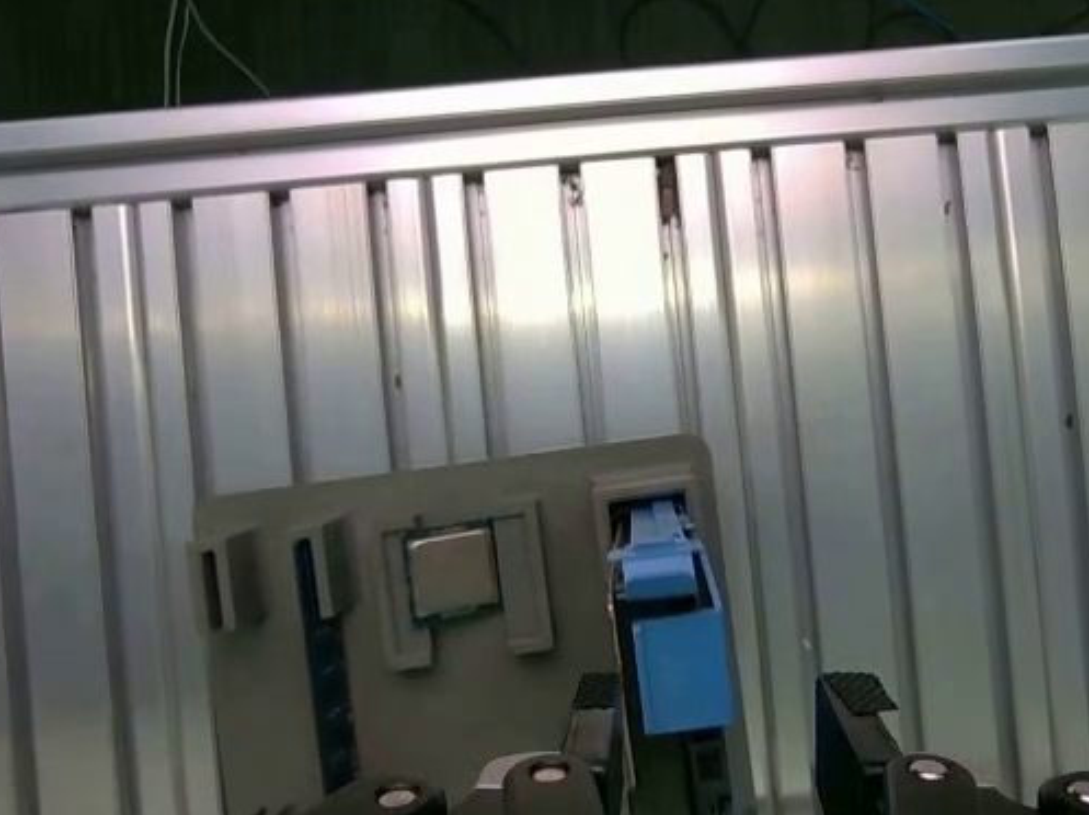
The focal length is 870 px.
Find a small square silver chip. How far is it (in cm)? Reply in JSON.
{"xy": [456, 570], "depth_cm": 33.8}
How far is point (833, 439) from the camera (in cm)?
36.3
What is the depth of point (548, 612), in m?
0.339
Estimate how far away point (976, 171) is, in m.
0.369
